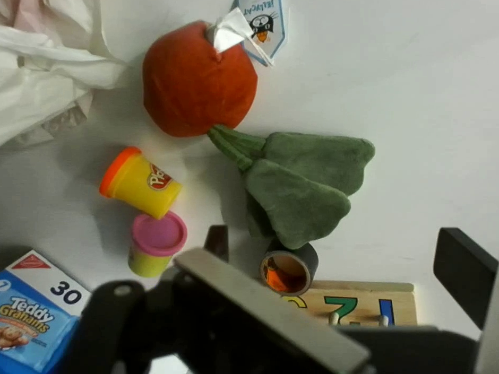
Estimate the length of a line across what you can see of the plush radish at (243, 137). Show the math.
Physical span: about 17.4 cm
Edges: (143, 63), (346, 214)
Span in the image = sqrt((346 - 143)^2 + (214 - 63)^2) = 253 px
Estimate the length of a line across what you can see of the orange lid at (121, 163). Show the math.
Physical span: about 4.8 cm
Edges: (100, 193), (134, 147)
Span in the image = sqrt((134 - 100)^2 + (193 - 147)^2) = 57 px
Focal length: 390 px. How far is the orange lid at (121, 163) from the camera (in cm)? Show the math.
Distance from the camera = focal length * physical span / span in the image = 390 * 4.8 / 57 = 32.8 cm
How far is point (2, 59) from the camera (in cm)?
21.9
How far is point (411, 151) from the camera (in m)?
0.278
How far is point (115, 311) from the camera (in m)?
0.093
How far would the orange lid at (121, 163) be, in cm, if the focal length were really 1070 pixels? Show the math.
Distance from the camera = focal length * physical span / span in the image = 1070 * 4.8 / 57 = 90.1 cm
